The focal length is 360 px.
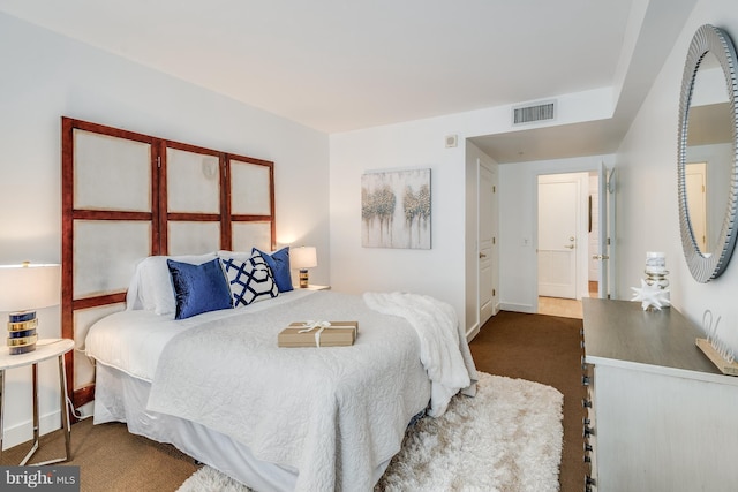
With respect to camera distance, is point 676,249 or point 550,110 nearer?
point 676,249

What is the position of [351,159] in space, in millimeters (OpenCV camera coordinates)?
(-229, -1106, 4574)

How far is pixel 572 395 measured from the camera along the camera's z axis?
8.86 ft

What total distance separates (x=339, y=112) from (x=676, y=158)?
2.91 metres

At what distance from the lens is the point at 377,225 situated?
4379 mm

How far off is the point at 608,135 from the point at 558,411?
2924 millimetres

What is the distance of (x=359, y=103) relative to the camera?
11.7ft

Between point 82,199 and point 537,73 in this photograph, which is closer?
point 82,199

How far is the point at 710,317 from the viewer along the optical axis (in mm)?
1452

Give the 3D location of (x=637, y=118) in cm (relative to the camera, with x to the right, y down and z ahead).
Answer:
(232, -111, 310)

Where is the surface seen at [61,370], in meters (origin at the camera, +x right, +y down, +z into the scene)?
(-1.76, 0.71, 2.04)

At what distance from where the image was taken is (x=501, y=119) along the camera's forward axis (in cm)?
365

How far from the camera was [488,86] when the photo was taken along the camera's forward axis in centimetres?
316

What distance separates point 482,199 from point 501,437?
3050 millimetres

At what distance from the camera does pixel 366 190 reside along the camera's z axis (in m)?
4.43

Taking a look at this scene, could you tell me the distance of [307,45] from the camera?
2.45 metres

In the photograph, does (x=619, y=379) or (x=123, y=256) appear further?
(x=123, y=256)

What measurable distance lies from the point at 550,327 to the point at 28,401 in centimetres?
502

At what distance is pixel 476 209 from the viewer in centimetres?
438

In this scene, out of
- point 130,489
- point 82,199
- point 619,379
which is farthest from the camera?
point 82,199

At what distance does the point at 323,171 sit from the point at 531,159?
2.98 metres

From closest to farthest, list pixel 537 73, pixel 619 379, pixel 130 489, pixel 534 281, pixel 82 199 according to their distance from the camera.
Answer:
pixel 619 379, pixel 130 489, pixel 82 199, pixel 537 73, pixel 534 281

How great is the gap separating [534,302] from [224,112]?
4.83 meters
